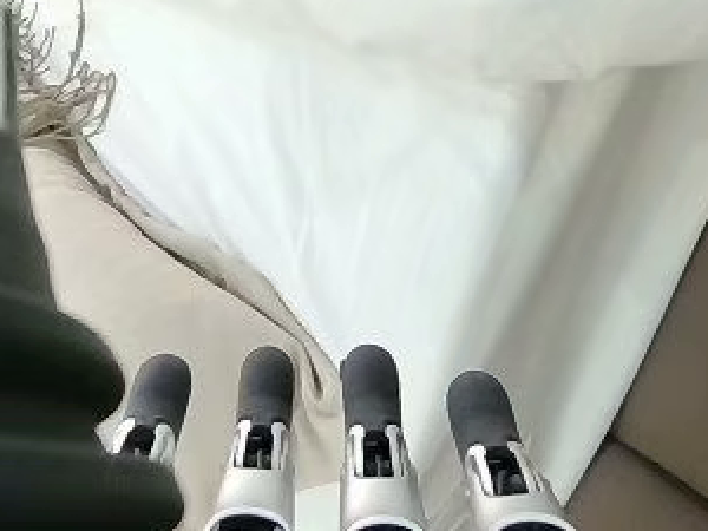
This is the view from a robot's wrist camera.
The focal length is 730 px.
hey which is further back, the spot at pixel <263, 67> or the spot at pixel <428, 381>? the spot at pixel <263, 67>
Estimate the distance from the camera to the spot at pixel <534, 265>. 17.1 inches
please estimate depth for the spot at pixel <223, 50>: 22.3 inches
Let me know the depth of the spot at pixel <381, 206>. 17.5 inches
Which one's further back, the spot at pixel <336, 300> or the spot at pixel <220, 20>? the spot at pixel <220, 20>
